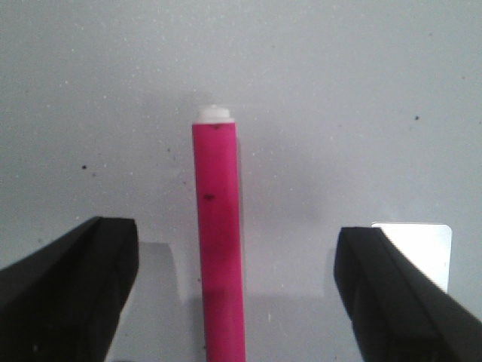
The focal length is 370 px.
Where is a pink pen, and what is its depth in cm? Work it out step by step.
Pixel: (220, 241)
Edge pixels: (199, 235), (240, 233)
Apparent size = √((240 − 199)² + (235 − 233)²) = 41 px
Actual size ≈ 1.6 cm
Distance = focal length × actual size ÷ apparent size = 370 × 1.6 ÷ 41 = 14.4 cm
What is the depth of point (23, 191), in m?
0.151
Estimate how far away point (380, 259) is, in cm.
9.3
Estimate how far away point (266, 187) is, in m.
0.148
